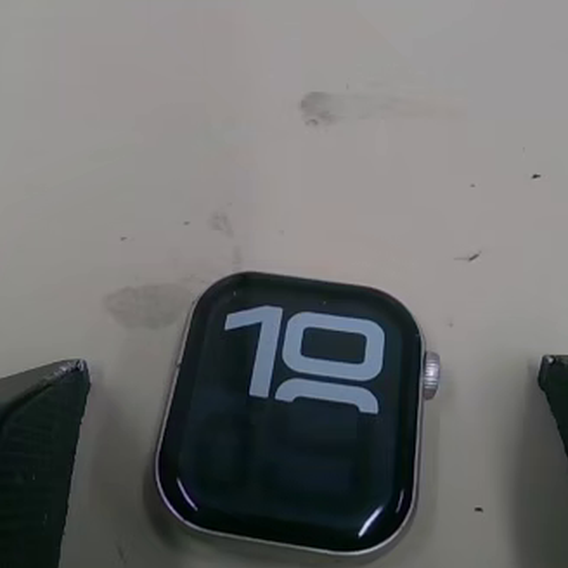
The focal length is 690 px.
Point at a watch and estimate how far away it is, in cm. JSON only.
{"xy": [305, 378], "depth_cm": 10.0}
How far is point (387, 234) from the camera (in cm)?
12.3
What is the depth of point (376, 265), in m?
0.120
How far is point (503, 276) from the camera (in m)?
0.119
